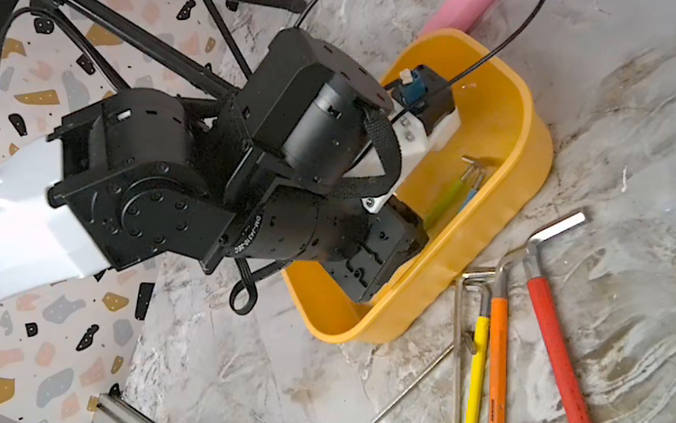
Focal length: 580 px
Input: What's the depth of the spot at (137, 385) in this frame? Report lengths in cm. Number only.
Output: 78.4
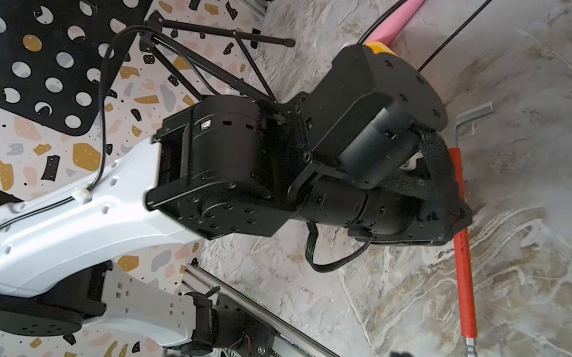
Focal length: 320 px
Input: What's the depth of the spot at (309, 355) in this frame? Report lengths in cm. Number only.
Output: 48.9
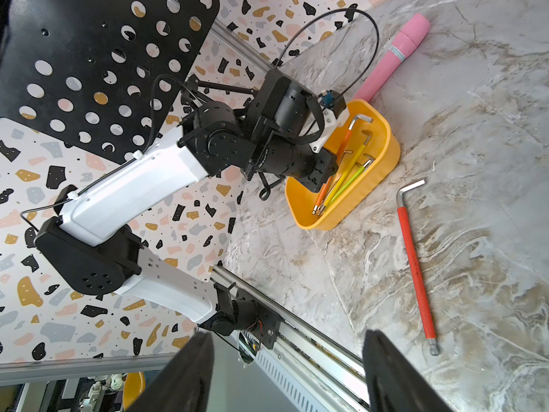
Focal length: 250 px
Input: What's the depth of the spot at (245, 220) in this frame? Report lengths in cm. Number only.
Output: 81.5
